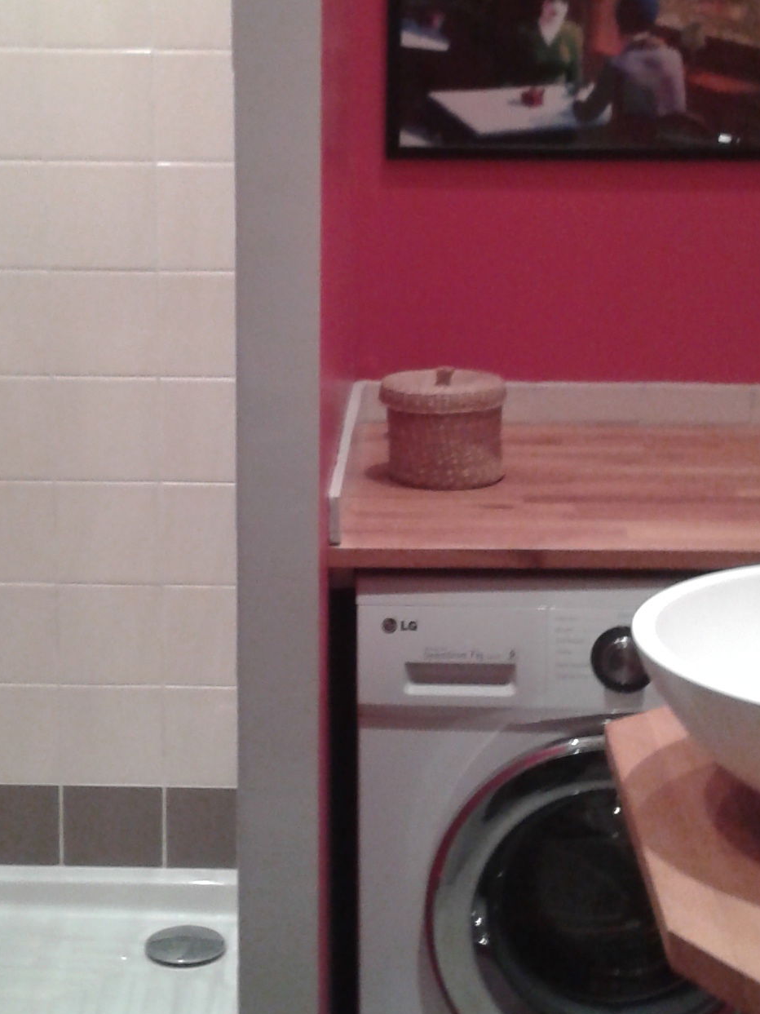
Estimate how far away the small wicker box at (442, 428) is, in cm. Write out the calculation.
Edges: (379, 396), (505, 396)
Actual size ~ 16.4 cm
Size in pixels = 505 - 379 = 126 px
Focal length ~ 1740 px
Depth = focal length * actual size / size in pixels = 1740 * 16.4 / 126 = 226.5 cm
